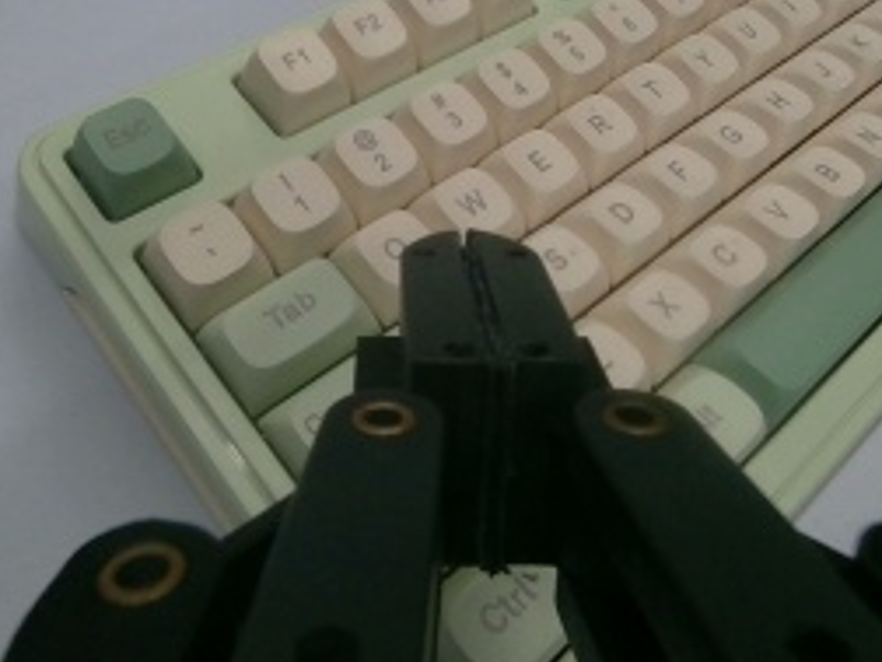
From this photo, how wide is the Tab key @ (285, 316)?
approximately 1.7 cm
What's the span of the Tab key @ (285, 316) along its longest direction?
approximately 2.6 cm
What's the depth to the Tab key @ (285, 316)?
approximately 12.9 cm
